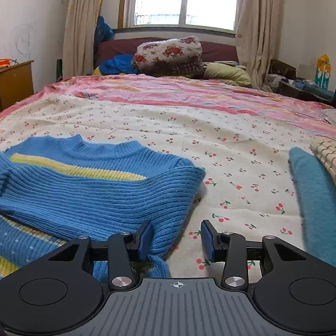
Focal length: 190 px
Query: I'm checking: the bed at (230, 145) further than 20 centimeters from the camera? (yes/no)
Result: yes
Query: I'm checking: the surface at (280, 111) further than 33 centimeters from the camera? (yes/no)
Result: yes
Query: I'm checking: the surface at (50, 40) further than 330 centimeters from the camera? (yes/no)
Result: no
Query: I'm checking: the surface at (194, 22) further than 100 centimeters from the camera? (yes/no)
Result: yes
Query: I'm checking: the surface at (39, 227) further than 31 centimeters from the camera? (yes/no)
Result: no
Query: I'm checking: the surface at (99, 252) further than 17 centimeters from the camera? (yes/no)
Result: no
